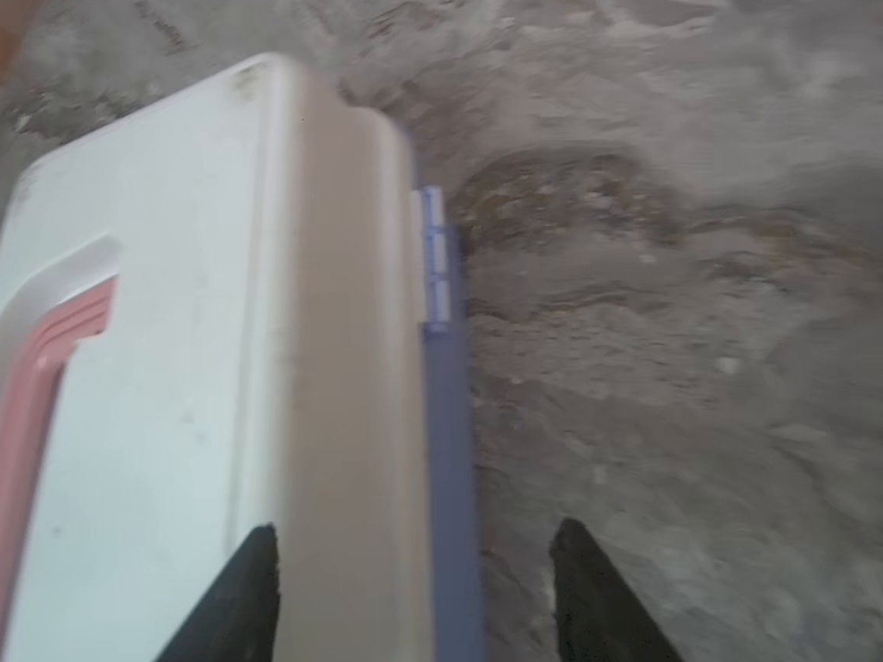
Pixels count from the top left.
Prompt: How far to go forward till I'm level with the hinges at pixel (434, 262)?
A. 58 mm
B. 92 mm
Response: B. 92 mm

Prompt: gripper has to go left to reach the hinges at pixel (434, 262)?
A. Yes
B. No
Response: B. No

